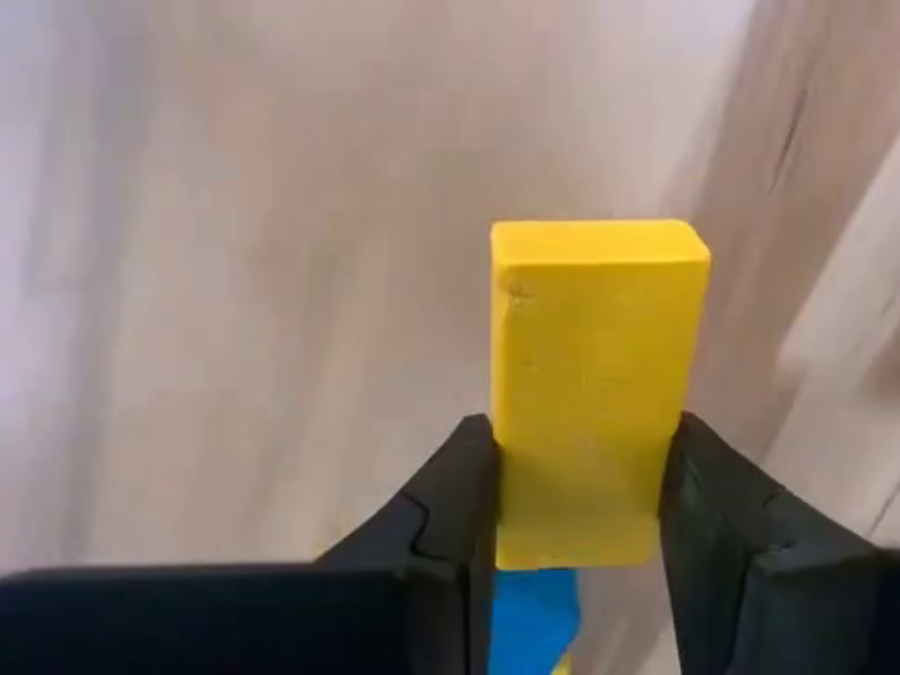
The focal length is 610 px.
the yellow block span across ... 2.7 centimetres
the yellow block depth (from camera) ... 8.4 centimetres
